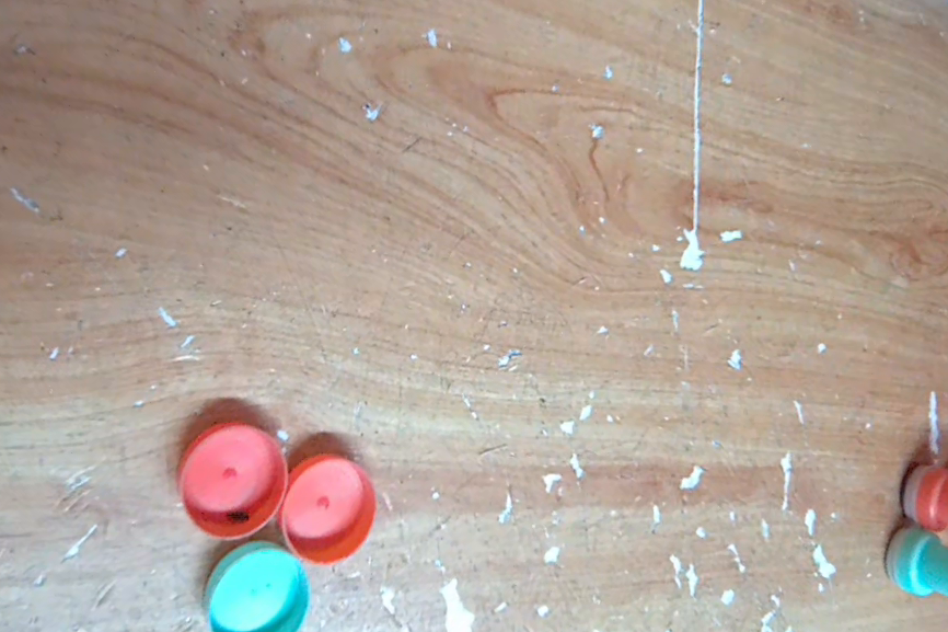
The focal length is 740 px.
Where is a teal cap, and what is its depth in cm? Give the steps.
Location: (254, 597)
Opposite edges: (206, 601), (310, 601)
Size in the image = 310 − 206 = 104 px
Actual size ≈ 2.7 cm
Depth = focal length × actual size ÷ size in the image = 740 × 2.7 ÷ 104 = 19.2 cm
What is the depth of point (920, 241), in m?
0.329
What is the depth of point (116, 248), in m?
0.175
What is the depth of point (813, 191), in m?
0.293
